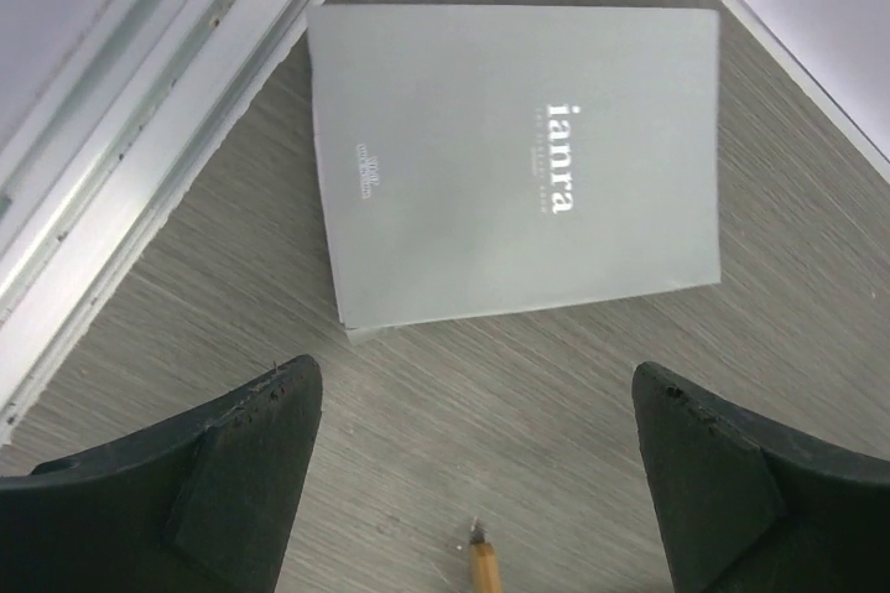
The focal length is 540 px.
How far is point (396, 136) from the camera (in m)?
0.263
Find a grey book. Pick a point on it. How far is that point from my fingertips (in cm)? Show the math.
Where the fingertips would meet: at (474, 364), depth ≈ 14.9 cm
Grey book: at (515, 118), depth ≈ 27.5 cm
Ahead = object depth − fingertip depth = 27.5 − 14.9 = 12.6 cm
Right of the fingertips ≈ 1.9 cm
Down from the fingertips ≈ -11.2 cm
Total distance = √(ahead² + right² + down²) = √(12.6² + 1.9² + (-11.2)²) = 17.0 cm
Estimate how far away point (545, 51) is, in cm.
27.2
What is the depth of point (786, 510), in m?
0.073
